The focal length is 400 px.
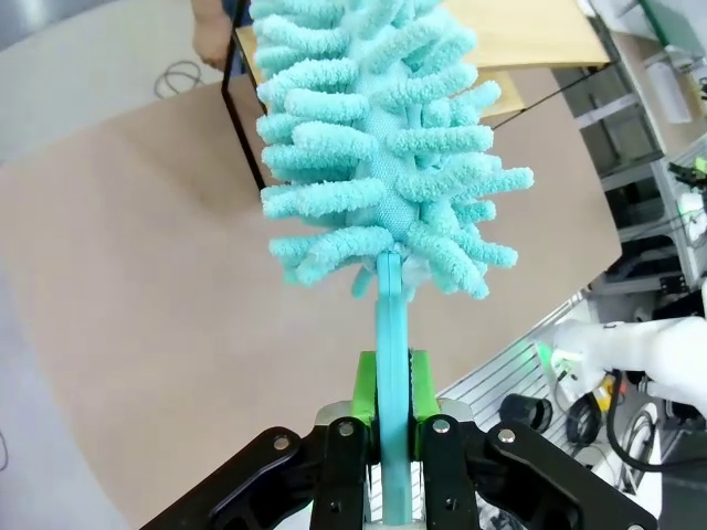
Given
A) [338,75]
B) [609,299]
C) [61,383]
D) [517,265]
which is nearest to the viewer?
[338,75]

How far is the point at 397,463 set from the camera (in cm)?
10.9

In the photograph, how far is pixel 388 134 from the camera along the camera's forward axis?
116 mm

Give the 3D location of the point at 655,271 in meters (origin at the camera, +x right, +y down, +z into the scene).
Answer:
(1.606, 0.002, 1.690)

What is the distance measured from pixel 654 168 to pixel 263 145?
174.3cm

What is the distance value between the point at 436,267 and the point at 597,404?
3.741ft

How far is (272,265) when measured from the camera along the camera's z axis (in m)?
0.567

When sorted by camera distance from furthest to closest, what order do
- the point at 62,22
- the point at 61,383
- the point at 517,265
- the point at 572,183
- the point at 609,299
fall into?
the point at 609,299, the point at 62,22, the point at 572,183, the point at 517,265, the point at 61,383

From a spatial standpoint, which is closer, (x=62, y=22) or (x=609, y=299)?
(x=62, y=22)

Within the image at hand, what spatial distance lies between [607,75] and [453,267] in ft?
11.130

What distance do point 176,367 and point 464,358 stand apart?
0.471 meters

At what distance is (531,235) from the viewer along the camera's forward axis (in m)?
0.757

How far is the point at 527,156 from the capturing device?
2.559ft

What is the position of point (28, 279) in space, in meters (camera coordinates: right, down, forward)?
(-0.462, 0.013, 0.429)

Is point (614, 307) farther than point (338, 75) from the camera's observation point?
Yes

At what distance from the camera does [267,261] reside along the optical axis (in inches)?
22.23

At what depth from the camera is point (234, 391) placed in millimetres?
528

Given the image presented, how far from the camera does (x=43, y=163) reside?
44.7 cm

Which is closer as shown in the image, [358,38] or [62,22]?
[358,38]

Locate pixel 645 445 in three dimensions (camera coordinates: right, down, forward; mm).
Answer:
(922, 553, 926)

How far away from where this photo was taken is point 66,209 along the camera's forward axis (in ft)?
1.510

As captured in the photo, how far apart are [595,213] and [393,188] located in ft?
3.111

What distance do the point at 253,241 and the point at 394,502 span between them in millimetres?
492
